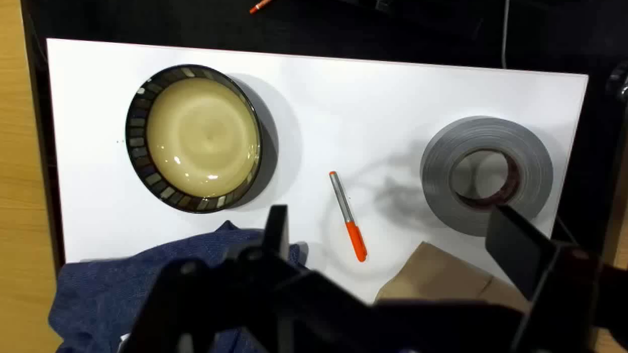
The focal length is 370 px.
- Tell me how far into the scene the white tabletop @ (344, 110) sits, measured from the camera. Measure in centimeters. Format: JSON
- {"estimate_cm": 51.2}
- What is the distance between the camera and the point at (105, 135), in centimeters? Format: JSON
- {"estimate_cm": 58.9}
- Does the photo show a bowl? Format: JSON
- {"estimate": true}
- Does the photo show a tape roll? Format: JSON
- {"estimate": true}
